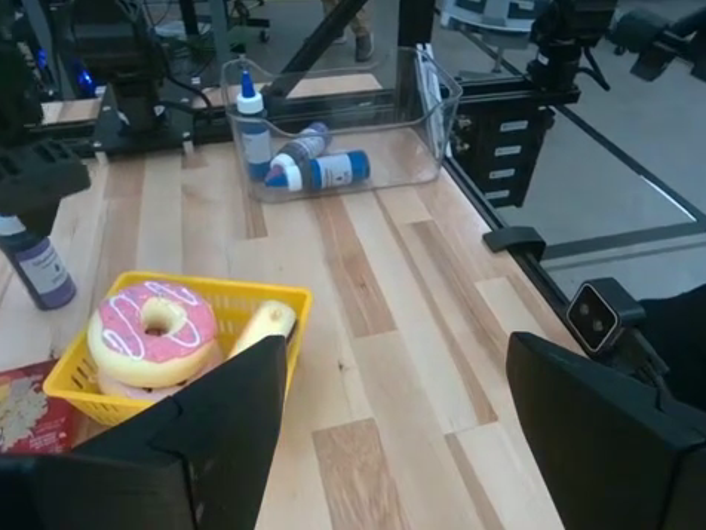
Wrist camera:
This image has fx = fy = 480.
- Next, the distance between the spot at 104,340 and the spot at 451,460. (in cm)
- 24.3 cm
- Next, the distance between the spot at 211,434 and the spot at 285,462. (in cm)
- 28.6 cm
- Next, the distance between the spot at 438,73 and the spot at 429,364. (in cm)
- 40.3 cm
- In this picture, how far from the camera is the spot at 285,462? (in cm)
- 32.5 cm
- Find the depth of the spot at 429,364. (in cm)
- 38.7 cm
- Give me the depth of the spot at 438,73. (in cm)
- 61.8 cm
